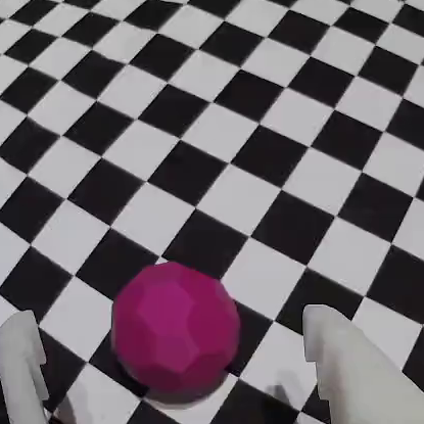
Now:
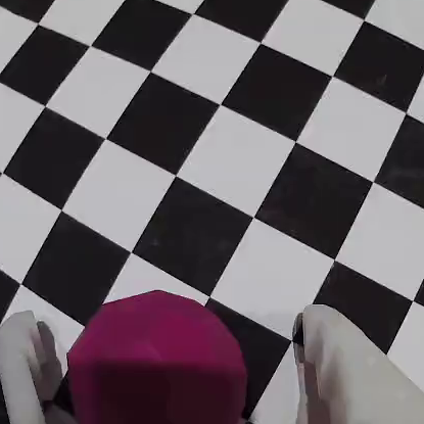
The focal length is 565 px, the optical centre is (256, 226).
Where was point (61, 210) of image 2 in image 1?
[110, 227]
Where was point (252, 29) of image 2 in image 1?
[253, 113]
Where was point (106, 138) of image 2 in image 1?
[146, 181]
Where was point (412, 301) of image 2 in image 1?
[363, 296]
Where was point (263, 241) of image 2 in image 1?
[255, 253]
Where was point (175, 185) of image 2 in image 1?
[194, 214]
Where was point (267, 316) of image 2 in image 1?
[256, 302]
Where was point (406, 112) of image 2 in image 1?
[361, 171]
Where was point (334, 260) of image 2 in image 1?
[306, 266]
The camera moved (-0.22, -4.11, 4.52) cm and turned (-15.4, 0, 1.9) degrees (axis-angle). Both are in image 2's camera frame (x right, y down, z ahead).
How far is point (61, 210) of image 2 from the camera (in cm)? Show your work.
Same point in image 1: (110, 227)
Lens distortion: too large to triangulate
Depth by eye ≈ 12.4 cm
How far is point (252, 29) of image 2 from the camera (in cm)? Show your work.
Same point in image 1: (253, 113)
Lens distortion: too large to triangulate
Depth by eye ≈ 13.5 cm
